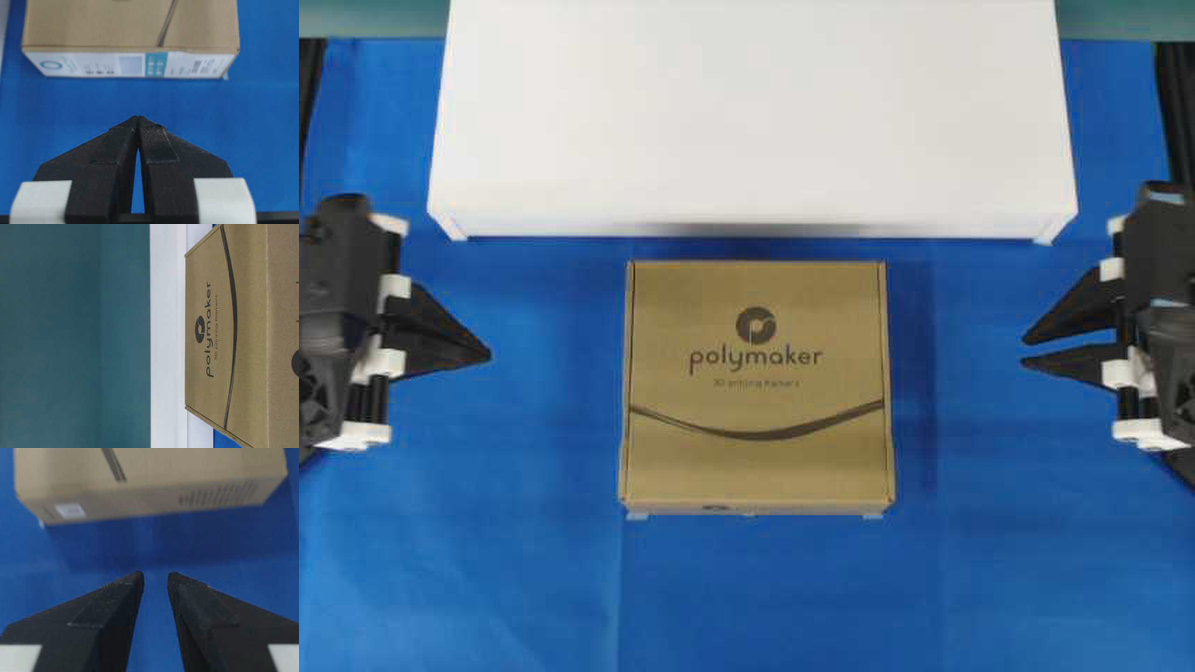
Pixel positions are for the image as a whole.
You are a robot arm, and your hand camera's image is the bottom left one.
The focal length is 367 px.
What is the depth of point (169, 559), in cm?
33.8
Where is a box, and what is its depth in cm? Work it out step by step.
Location: (149, 467)
Opposite edges: (15, 475), (287, 475)
Apparent span = 287 - 15 = 272 px
True span ≈ 21.0 cm
Depth = focal length × true span / apparent span = 367 × 21.0 / 272 = 28.3 cm
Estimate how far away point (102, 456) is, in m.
0.28
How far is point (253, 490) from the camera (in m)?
0.31
